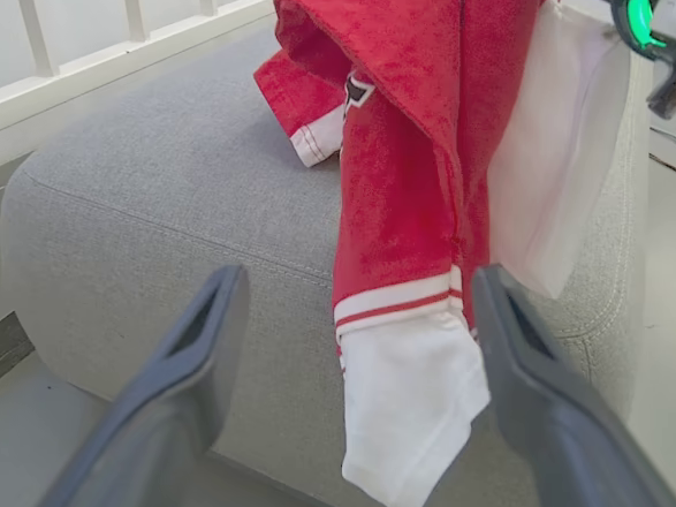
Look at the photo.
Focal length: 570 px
depth of point x=365, y=184 - 260 mm
foreground pick, the hanging clothing at pixel x=410, y=86 vs point x=450, y=432 - The hanging clothing at pixel x=410, y=86
straight-line distance the hanging clothing at pixel x=410, y=86 to point x=662, y=164 - 1276 mm
camera depth of point x=662, y=164 - 1268 mm
distance camera to point x=44, y=184 - 458 mm
point x=324, y=237 depth (from camera) - 391 mm
